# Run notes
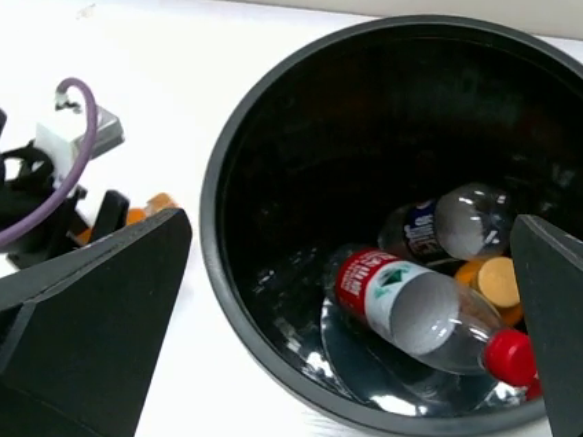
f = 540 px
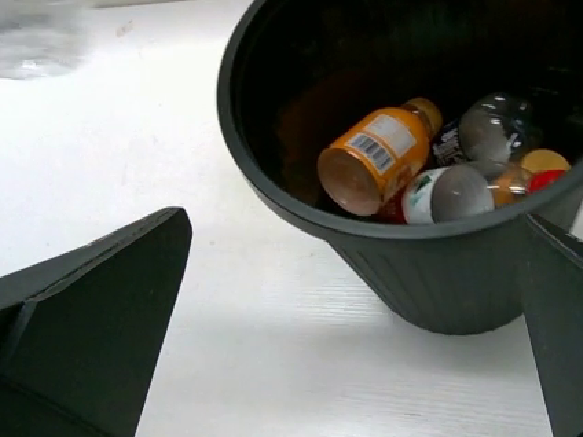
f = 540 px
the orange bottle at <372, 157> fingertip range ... 253 mm
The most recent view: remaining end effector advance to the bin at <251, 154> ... 107 mm
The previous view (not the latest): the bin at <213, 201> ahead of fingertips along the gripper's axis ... 81 mm
